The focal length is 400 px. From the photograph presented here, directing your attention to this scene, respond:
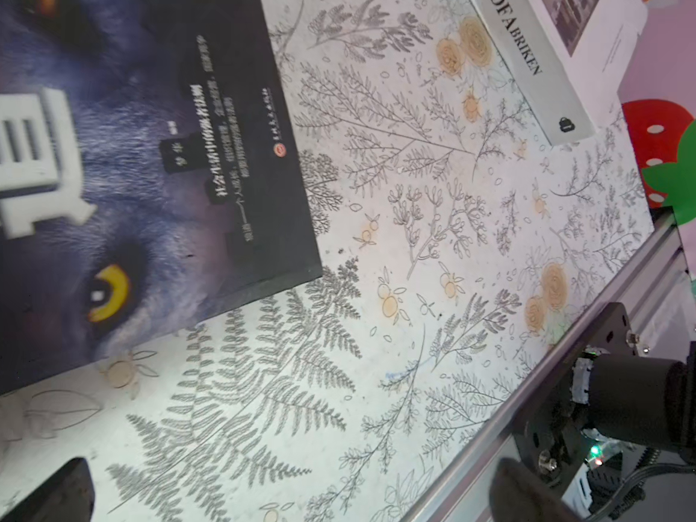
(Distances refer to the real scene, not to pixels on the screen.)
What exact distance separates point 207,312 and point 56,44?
115mm

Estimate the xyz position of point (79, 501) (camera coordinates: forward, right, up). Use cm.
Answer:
(8.0, -5.7, -4.8)

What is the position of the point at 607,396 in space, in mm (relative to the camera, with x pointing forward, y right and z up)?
(344, 196, -97)

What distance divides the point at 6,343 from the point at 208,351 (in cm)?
7.9

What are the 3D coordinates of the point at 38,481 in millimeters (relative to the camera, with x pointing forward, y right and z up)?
(139, -116, -77)

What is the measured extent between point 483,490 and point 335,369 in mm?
152

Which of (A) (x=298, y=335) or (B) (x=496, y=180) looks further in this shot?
(B) (x=496, y=180)

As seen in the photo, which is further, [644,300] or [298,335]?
[644,300]

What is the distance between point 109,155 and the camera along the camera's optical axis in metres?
0.150

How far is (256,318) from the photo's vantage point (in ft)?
0.654

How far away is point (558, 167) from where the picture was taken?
396mm

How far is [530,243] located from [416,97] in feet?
0.511

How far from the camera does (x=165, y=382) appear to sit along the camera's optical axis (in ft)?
0.556

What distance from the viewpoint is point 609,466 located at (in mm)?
405

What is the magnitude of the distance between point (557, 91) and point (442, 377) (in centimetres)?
24.1

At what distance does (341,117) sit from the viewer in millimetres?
243

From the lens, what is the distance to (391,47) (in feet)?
0.896

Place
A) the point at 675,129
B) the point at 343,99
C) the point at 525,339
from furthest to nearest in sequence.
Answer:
the point at 675,129, the point at 525,339, the point at 343,99

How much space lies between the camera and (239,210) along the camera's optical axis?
0.184 m

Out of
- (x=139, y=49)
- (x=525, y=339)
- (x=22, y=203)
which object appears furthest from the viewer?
(x=525, y=339)

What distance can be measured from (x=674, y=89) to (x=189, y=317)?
59.5cm

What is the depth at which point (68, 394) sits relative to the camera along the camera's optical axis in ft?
0.482
